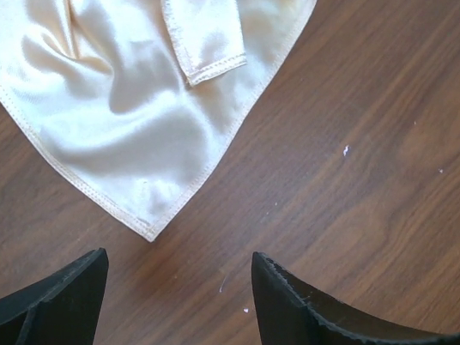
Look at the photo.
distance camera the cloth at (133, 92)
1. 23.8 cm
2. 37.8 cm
1.
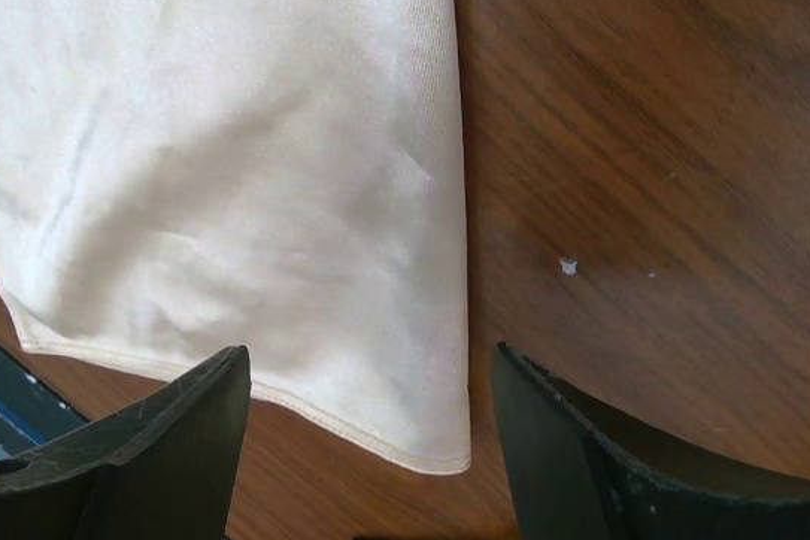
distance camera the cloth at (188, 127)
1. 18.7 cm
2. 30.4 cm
1.
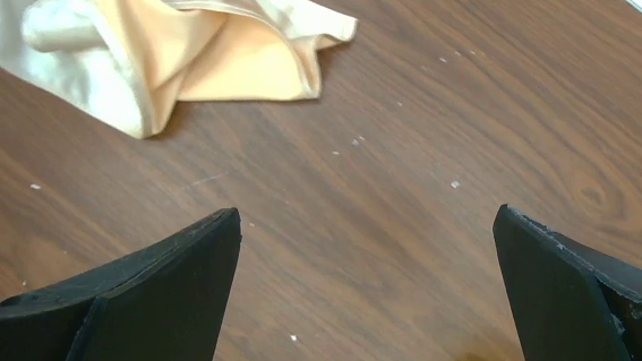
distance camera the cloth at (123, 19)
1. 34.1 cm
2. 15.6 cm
1.
